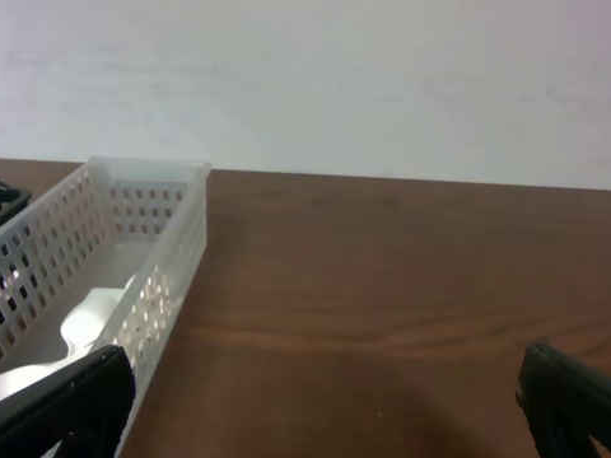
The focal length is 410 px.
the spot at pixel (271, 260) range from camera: 43.2 cm
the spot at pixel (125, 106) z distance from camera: 57.9 cm
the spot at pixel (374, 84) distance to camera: 54.8 cm
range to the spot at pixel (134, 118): 58.9 cm
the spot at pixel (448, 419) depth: 27.8 cm
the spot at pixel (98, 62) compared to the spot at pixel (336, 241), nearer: the spot at pixel (336, 241)
